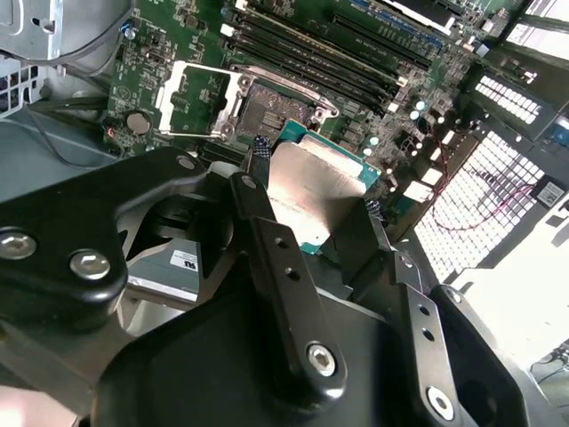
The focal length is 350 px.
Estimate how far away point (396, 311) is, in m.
0.09
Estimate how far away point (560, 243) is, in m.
0.37
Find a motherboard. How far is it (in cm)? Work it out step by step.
Location: (224, 82)
Endpoints: (112, 84), (459, 84)
Apparent size = 459 − 112 = 347 px
Real size ≈ 30.2 cm
Distance from the camera = focal length × real size / apparent size = 350 × 30.2 / 347 = 30.5 cm
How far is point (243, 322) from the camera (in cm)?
6.9
